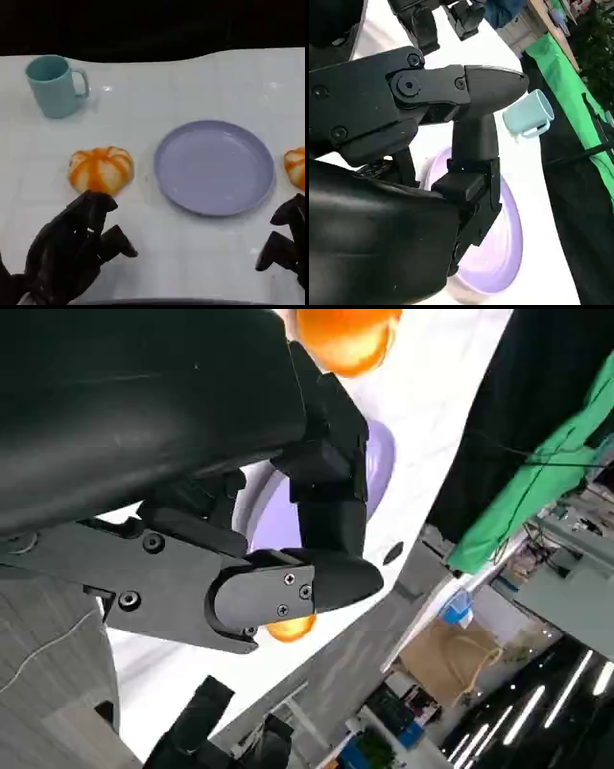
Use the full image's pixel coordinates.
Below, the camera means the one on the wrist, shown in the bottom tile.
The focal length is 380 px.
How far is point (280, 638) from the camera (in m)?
0.48
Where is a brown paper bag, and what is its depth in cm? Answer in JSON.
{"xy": [451, 659], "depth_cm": 121.4}
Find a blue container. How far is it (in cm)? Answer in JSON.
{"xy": [456, 610], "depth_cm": 120.7}
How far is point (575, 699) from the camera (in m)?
3.65
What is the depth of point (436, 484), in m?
0.64
